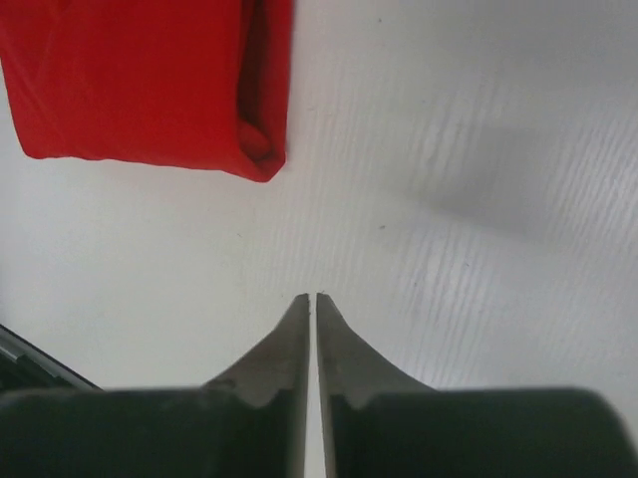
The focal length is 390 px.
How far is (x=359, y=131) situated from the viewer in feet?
0.68

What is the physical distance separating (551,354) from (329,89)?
182 millimetres

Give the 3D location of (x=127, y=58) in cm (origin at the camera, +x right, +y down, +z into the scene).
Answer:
(-10.0, -10.0, 20.7)

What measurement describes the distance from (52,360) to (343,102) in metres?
0.42

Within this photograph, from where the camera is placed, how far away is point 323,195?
22.5 cm

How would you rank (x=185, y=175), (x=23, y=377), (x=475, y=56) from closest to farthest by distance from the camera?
(x=475, y=56), (x=185, y=175), (x=23, y=377)

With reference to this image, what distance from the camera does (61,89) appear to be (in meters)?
0.23

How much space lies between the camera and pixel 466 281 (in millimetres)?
201

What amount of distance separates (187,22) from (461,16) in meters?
0.13

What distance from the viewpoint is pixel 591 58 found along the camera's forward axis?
6.18 inches

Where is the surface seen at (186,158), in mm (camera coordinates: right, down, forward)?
(-72, -48, 220)

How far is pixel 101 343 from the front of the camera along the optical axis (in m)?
0.37

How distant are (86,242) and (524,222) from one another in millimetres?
339

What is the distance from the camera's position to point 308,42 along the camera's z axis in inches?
8.23

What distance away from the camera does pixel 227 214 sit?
0.868 ft

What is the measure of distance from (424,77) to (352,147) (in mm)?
50

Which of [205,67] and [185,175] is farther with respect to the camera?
[185,175]

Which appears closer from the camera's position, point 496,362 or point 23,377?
point 496,362

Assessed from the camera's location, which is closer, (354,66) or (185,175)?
(354,66)

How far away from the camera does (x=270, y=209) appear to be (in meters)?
0.25

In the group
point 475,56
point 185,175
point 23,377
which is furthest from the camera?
point 23,377

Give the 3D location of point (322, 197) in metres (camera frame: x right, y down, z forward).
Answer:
(0.006, -0.026, 0.226)
